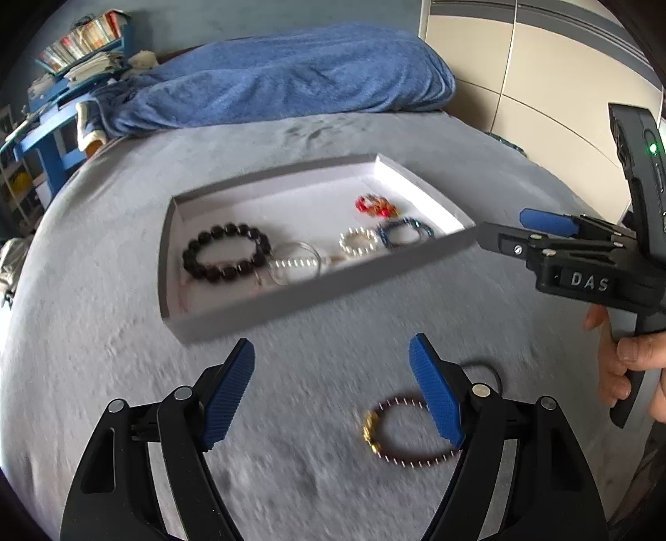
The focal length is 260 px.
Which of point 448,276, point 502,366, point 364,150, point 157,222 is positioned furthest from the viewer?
point 364,150

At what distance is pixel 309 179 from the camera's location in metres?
0.324

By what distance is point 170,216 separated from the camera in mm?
232

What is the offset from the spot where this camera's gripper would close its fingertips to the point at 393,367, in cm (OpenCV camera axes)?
(4.3, 3.0, 3.9)

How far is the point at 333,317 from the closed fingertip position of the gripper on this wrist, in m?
0.065

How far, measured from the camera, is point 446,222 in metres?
0.271

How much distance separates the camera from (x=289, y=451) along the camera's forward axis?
5.03 inches

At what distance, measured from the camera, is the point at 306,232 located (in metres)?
0.264

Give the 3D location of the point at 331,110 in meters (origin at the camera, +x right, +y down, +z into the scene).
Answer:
(-0.006, -0.535, 0.712)

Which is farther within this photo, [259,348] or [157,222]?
[157,222]

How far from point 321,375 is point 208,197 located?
0.244m

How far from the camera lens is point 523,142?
937 millimetres

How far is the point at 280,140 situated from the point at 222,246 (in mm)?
326

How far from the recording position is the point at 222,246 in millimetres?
243

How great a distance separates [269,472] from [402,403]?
0.318ft

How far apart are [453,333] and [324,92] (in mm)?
814

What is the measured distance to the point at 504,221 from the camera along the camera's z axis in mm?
311

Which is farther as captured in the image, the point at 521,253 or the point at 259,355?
the point at 259,355

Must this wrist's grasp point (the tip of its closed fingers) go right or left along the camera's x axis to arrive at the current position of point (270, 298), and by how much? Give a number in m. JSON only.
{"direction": "left", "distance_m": 0.041}

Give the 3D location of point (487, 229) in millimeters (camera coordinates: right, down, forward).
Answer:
(100, -29, 144)

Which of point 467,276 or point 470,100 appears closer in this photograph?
point 467,276

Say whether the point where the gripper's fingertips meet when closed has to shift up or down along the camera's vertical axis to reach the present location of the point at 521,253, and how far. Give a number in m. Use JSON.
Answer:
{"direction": "up", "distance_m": 0.047}

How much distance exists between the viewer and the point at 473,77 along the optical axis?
103.0 cm

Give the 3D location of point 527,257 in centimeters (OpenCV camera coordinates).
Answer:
(11.1, -1.0, 11.5)

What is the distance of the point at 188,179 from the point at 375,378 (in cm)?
39.5

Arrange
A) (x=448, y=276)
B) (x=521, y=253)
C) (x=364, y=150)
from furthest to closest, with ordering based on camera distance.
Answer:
(x=364, y=150)
(x=448, y=276)
(x=521, y=253)

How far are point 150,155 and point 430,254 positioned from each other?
2.109 ft
